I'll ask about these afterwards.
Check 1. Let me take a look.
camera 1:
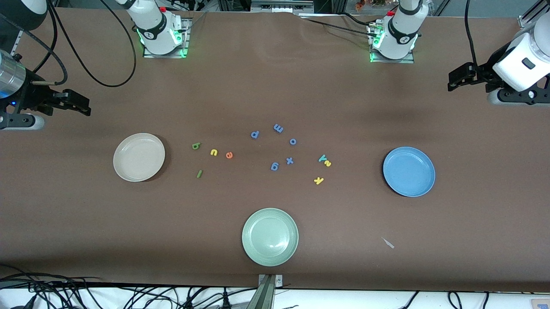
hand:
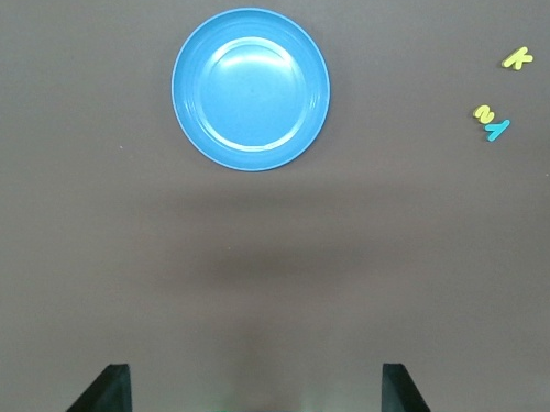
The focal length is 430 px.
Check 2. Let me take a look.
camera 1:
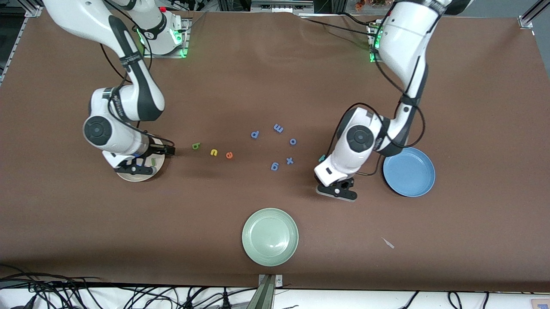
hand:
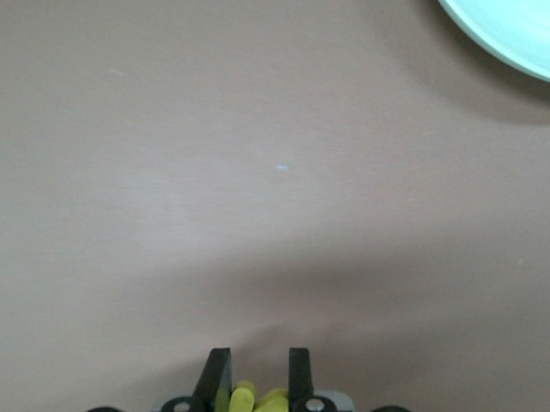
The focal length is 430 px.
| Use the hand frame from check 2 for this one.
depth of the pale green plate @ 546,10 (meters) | 0.219 |
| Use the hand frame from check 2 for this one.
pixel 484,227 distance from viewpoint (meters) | 0.220 |
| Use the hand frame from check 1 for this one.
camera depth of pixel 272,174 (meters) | 0.588 |
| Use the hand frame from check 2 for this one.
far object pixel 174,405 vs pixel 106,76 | pixel 106,76 |
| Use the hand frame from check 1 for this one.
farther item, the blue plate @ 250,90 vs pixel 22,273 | pixel 22,273 |
